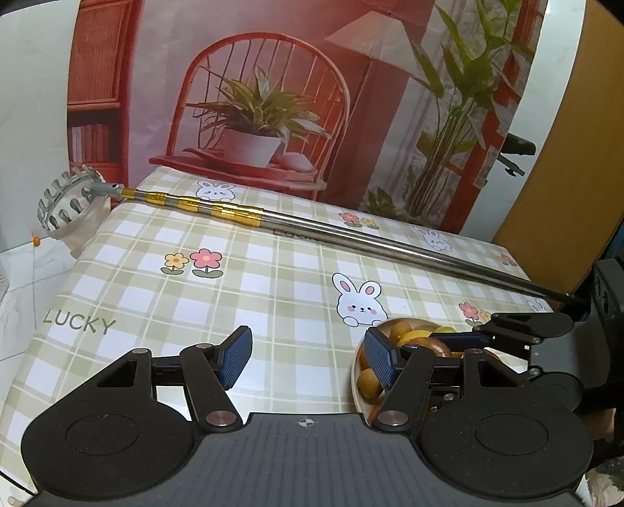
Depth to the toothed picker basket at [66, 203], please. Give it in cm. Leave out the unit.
36.4

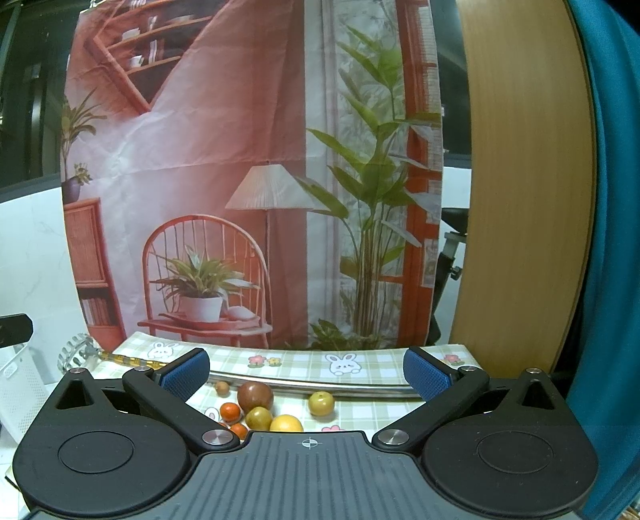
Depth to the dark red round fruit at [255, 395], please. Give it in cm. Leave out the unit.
48.7

